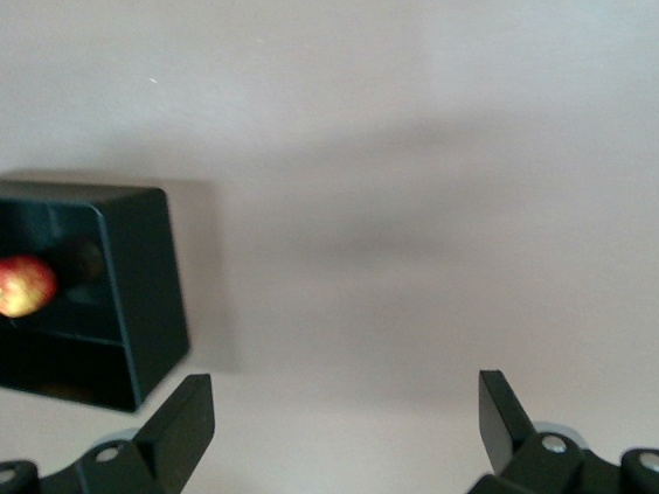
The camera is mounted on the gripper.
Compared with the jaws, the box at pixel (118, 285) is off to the left.
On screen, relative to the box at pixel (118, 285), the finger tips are lower.
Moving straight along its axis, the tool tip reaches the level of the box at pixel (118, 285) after 28.3 cm.
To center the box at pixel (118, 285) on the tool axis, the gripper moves 24.4 cm left and 4.3 cm down.
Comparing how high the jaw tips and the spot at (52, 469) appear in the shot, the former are higher.
